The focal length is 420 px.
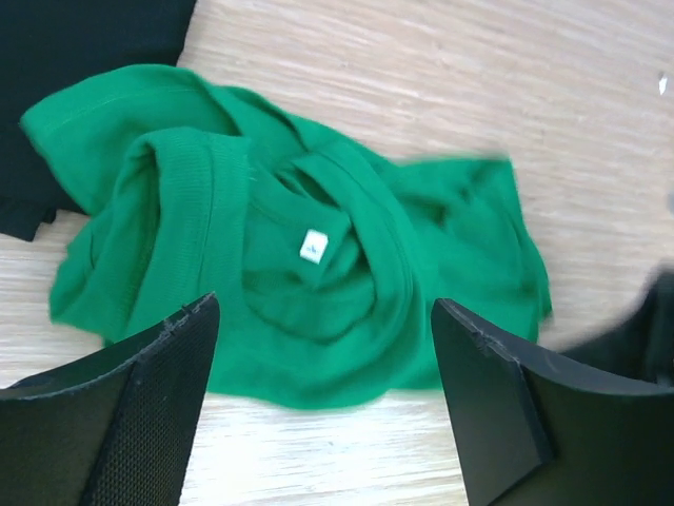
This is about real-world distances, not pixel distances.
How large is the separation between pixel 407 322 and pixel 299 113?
0.541ft

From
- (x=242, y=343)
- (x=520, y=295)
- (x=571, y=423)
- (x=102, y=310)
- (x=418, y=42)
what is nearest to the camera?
(x=571, y=423)

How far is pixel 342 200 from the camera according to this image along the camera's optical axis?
265 mm

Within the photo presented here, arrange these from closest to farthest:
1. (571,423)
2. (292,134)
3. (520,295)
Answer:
1. (571,423)
2. (292,134)
3. (520,295)

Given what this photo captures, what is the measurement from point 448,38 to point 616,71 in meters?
0.21

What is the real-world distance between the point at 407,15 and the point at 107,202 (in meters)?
0.28

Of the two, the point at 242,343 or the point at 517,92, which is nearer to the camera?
the point at 242,343

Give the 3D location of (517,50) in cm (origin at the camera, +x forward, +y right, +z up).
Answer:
(38.3, 16.8, 19.2)

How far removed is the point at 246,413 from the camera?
251 millimetres

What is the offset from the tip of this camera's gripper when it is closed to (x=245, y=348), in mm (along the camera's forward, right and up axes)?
(97, -52, -37)

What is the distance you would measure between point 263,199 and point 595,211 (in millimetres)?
318

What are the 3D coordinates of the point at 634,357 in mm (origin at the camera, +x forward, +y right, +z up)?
(227, 165, -57)

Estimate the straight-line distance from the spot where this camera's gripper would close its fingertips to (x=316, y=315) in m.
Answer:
0.12

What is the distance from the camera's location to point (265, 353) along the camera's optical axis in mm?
250

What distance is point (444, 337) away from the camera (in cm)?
13.6

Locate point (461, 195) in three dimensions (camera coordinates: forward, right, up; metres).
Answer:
(0.313, 0.094, 0.045)

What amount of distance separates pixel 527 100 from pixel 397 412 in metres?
0.30

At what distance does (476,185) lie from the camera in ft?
1.05

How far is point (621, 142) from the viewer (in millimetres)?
415

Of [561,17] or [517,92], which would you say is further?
[561,17]

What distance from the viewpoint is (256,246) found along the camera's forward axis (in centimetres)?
24.7

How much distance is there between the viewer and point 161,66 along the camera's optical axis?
0.24 metres

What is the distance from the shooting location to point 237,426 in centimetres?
24.8

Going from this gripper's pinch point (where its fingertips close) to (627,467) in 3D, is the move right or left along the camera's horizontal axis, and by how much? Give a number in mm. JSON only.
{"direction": "right", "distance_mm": 44}

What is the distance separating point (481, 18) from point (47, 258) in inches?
15.46

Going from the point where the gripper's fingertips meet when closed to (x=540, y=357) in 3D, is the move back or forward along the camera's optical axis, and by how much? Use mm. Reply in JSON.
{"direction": "back", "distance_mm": 58}

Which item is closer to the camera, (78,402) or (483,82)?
(78,402)
